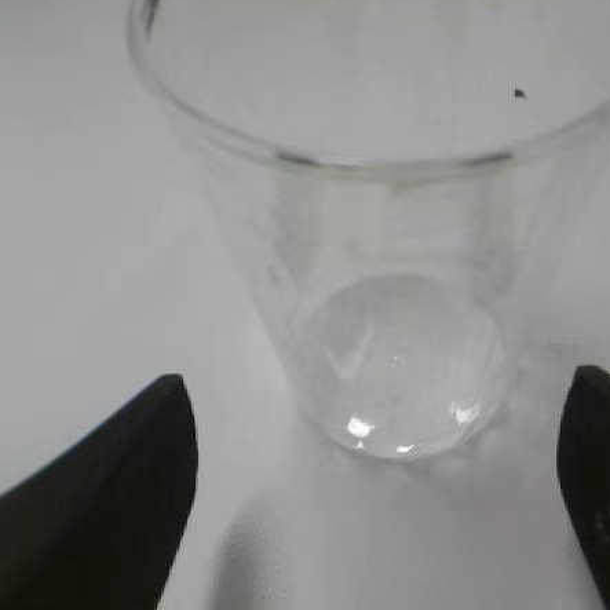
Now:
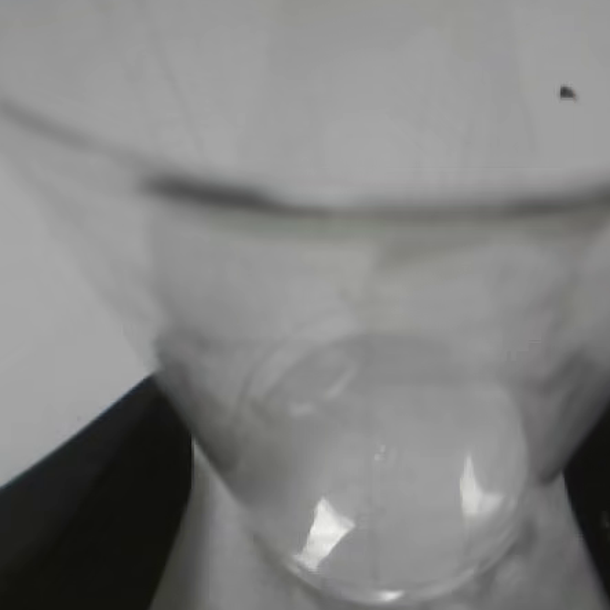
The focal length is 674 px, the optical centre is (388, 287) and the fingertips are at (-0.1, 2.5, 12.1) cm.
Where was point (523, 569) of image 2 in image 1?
[500, 437]
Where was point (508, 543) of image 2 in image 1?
[488, 417]
